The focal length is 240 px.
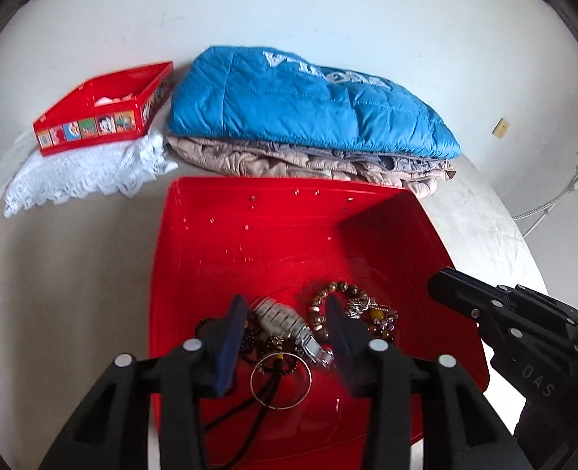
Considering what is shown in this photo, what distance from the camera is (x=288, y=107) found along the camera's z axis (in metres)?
0.266

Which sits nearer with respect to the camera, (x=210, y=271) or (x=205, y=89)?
(x=210, y=271)

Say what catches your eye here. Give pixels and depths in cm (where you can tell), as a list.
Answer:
- folded blue jacket [304, 97]: 27.1 cm
- beaded bracelet [339, 295]
- chain [362, 310]
- big red tray [285, 237]: 25.2 cm
- thin silver bangle [281, 380]
- silver metal watch [285, 326]: 17.5 cm

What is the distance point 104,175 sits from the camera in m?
0.232

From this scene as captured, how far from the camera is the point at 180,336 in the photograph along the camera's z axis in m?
0.165

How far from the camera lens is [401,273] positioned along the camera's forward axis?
25.3cm

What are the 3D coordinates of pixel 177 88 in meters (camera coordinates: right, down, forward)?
(-0.148, -0.197, 0.248)

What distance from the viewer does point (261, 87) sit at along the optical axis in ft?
0.853

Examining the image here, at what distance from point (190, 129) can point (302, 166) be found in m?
0.153

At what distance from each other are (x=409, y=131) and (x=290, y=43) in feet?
1.091

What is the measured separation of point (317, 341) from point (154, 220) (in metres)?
0.205

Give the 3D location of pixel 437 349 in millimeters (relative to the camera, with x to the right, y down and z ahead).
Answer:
(155, 117, 191)

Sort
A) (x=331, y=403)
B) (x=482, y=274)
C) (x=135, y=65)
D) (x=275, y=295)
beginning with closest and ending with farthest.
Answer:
(x=331, y=403) < (x=275, y=295) < (x=482, y=274) < (x=135, y=65)

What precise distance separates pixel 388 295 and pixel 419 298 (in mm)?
37

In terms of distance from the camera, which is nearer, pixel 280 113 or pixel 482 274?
pixel 280 113

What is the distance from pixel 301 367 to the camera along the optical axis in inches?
6.81

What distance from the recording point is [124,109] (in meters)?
0.237

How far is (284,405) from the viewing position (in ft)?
0.495
